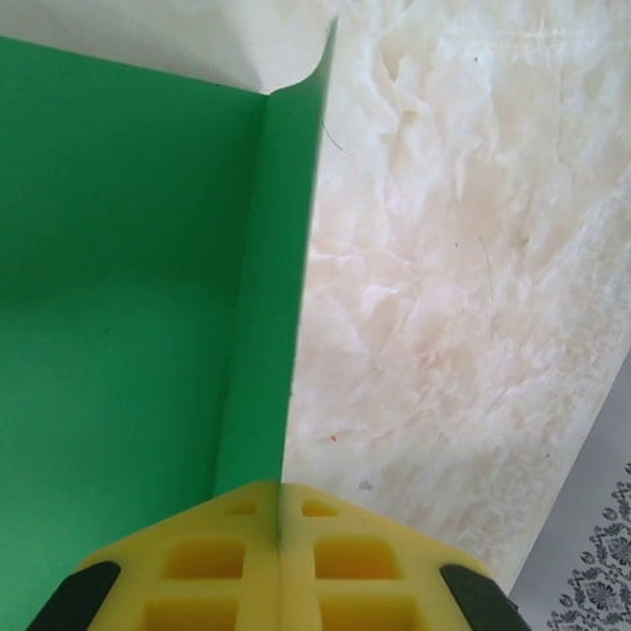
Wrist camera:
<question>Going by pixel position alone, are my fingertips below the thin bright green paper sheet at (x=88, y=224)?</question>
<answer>Yes.</answer>
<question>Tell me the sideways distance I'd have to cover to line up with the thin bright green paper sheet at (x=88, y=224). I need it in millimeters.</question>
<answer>Should be 43mm left.</answer>
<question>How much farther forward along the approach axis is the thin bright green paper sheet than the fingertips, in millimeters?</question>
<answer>It's 42mm.</answer>
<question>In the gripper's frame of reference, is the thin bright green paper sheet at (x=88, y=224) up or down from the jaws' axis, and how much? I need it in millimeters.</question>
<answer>Go 41mm up.</answer>
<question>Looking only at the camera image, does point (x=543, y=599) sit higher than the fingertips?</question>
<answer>No.</answer>
